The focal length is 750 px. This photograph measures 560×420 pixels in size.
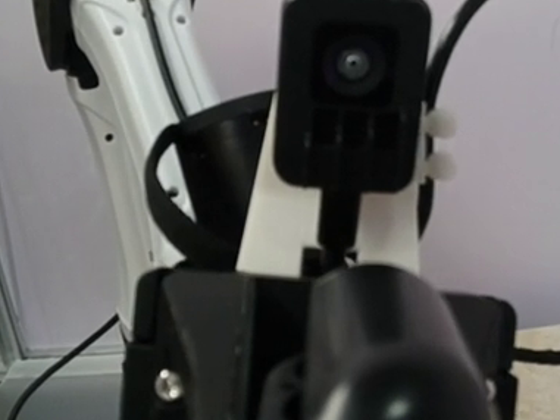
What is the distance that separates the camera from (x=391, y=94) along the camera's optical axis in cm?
17.1

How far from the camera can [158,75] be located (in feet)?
1.189

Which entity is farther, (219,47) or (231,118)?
(219,47)

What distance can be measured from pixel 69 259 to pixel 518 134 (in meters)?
0.487

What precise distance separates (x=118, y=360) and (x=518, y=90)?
1.654ft

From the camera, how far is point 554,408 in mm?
617

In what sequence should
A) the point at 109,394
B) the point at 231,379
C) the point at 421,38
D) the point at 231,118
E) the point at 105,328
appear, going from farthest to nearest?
the point at 109,394, the point at 105,328, the point at 231,118, the point at 421,38, the point at 231,379

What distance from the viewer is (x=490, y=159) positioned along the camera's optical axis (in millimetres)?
738

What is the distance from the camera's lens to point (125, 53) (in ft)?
1.189

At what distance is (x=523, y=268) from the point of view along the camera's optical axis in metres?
0.780

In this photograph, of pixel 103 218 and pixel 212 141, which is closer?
pixel 212 141

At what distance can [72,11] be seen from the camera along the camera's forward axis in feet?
1.268

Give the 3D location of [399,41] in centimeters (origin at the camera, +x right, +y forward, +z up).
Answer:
(2.7, 16.7, 3.8)

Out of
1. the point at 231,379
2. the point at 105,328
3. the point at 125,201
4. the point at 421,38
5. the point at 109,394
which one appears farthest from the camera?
the point at 109,394

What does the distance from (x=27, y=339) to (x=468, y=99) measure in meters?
0.550

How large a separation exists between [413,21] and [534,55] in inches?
23.06

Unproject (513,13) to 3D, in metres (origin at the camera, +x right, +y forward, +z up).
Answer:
(0.225, 0.684, 0.188)

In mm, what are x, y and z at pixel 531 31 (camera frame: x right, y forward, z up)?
(244, 689, 172)

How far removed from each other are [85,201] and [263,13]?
268 millimetres

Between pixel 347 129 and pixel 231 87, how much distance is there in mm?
554

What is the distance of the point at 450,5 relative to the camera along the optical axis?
2.228 feet

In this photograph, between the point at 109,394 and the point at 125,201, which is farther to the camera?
the point at 109,394

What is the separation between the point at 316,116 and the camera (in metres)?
0.174
